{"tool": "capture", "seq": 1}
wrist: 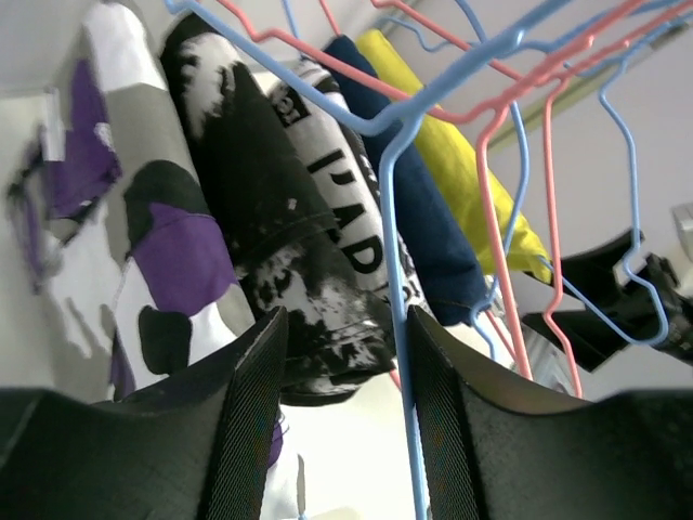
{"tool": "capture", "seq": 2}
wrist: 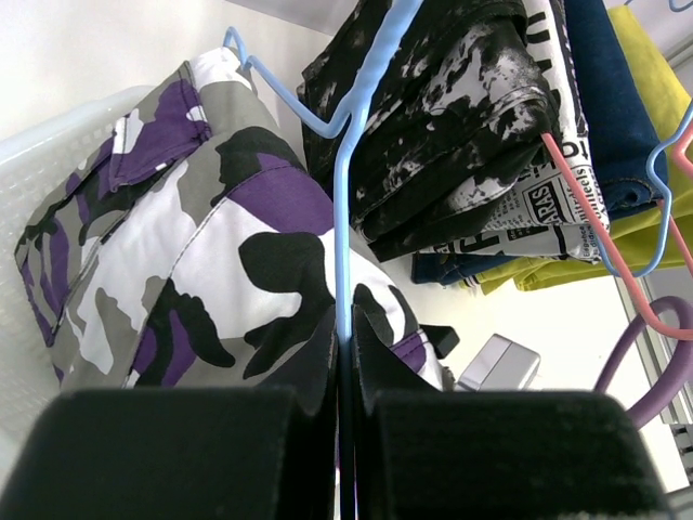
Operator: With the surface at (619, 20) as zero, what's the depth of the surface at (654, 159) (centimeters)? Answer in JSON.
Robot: {"estimate_cm": -15.5}
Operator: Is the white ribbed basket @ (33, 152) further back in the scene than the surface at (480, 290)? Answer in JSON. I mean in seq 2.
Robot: {"estimate": false}
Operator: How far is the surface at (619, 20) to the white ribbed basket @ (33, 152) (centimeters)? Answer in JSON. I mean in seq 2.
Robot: {"estimate_cm": 55.4}
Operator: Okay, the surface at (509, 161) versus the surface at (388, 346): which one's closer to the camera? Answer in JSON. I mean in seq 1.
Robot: {"estimate": "surface at (388, 346)"}
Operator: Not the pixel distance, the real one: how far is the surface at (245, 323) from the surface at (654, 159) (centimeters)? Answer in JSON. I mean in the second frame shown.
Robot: {"estimate_cm": 29.0}
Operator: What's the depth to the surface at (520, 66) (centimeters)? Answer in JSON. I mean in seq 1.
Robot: {"estimate_cm": 71.7}
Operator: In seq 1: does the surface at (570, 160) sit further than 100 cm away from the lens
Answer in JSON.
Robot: {"estimate": false}
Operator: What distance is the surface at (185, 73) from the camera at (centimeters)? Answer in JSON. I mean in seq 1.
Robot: {"estimate_cm": 24.6}
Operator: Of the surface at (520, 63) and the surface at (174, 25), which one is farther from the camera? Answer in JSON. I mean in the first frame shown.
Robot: {"estimate": "surface at (520, 63)"}
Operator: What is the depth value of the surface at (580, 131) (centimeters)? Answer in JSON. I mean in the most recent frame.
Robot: {"estimate_cm": 29.6}
